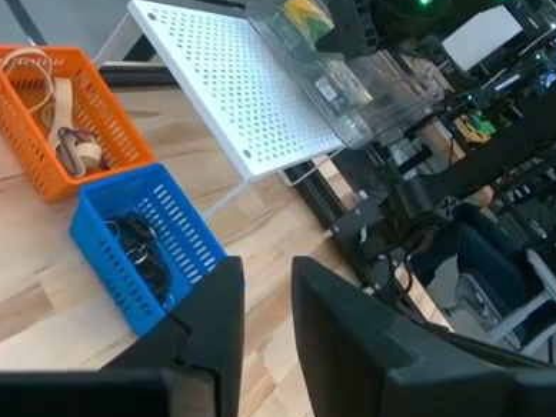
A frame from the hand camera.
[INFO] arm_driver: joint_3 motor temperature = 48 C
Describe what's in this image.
A wrist camera view of a wooden tabletop with an orange basket, a blue basket and a white perforated panel, with robot equipment and a seated person in the background.

Which has more distance from the camera: the blue basket at pixel (145,239) or pixel (49,276)?
The blue basket at pixel (145,239) is the more distant one.

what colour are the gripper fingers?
Black

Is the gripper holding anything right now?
No, it's empty

Is pixel (485,29) at a shallower depth than the orange basket at pixel (57,104)? Yes or no?
No

From the camera's point of view, how much farther is pixel (413,20) than pixel (338,367)? Roughly is fine.
Close to 36 cm.

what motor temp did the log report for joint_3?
48 C

